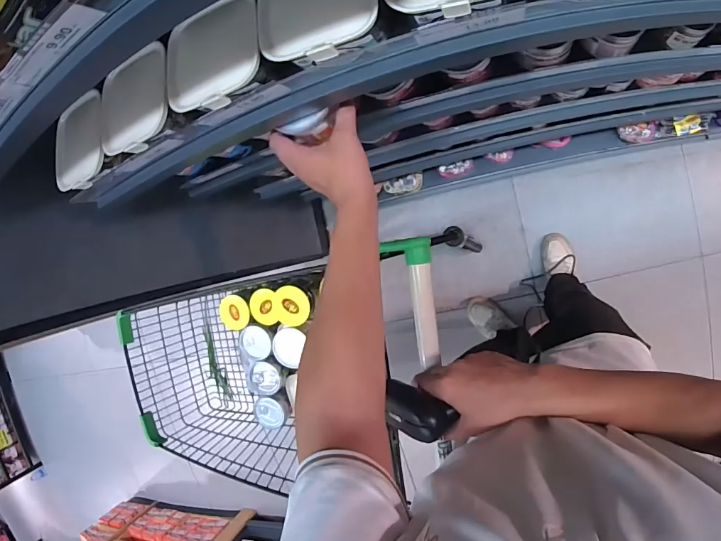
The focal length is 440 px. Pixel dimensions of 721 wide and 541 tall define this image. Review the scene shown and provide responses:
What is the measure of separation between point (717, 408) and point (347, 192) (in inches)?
16.49

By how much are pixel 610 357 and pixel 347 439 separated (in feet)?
1.344

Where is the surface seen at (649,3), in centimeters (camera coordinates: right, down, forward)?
(25.3, -25.6, 28.3)

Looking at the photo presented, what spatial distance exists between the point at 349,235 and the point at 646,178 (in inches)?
46.82

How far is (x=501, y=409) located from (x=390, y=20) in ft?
1.299

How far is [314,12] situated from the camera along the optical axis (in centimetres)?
33.3

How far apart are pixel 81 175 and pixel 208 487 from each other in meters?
2.163

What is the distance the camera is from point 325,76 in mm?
394

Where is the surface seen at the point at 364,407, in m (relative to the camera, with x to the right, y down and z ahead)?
(0.001, 0.122, 0.379)

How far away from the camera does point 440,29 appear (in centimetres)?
33.1

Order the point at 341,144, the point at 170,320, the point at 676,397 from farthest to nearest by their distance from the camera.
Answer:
1. the point at 170,320
2. the point at 341,144
3. the point at 676,397

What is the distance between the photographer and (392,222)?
4.757 ft

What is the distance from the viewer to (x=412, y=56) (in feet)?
1.232

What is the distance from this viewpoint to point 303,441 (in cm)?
35.7

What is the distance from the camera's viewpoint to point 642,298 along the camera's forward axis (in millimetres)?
1224

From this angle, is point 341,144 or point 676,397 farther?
point 341,144

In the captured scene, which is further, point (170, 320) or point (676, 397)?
point (170, 320)

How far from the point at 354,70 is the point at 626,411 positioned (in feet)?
1.351

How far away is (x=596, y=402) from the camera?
34.9cm

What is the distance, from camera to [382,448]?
0.369 meters

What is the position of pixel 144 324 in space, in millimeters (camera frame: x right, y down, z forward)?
(-579, 138, 1051)

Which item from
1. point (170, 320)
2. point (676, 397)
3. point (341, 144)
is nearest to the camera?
point (676, 397)
